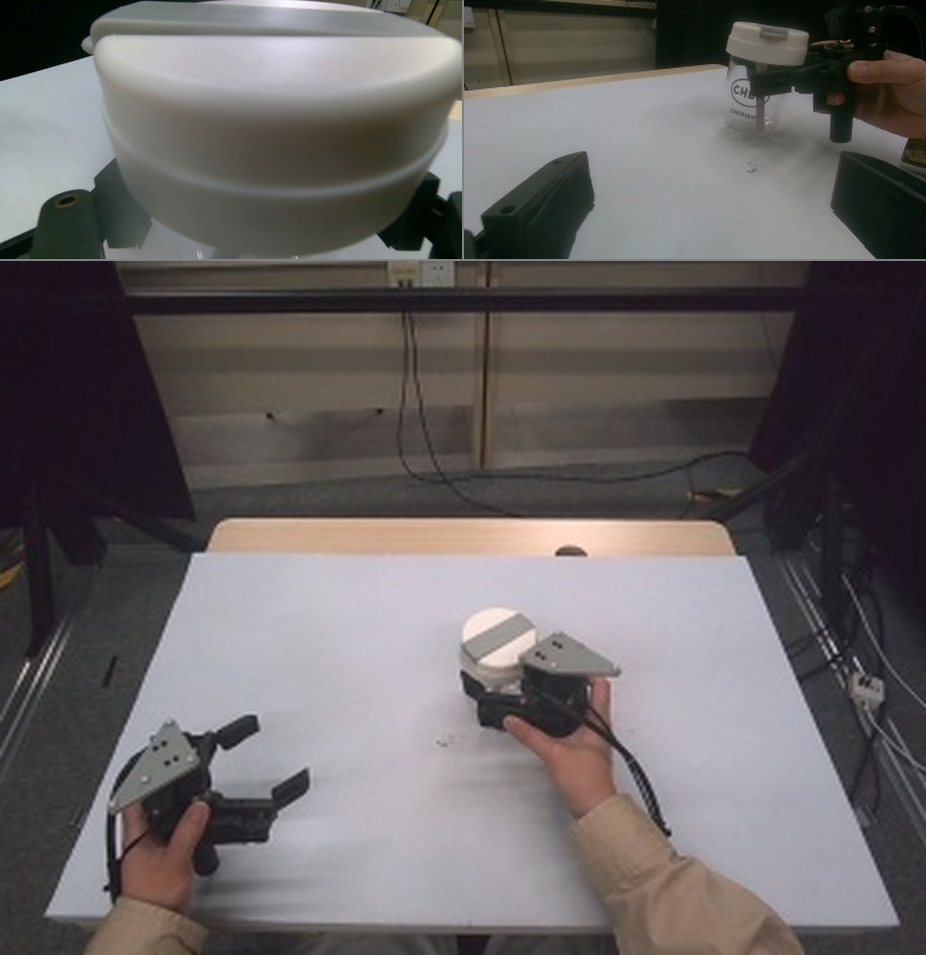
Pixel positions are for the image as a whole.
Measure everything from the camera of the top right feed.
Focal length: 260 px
### Need depth of the white lid near (767,41) from the camera. Give it in millimetres. A rough figure will do. Format: JSON
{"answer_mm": 254}

### I'm curious how wide the white lid near (767,41) is. Give it in millimetres. A rough figure will do. Format: JSON
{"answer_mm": 32}

### Along its longest axis, how long is the white lid near (767,41), in millimetres? A rough figure will do. Format: JSON
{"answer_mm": 76}

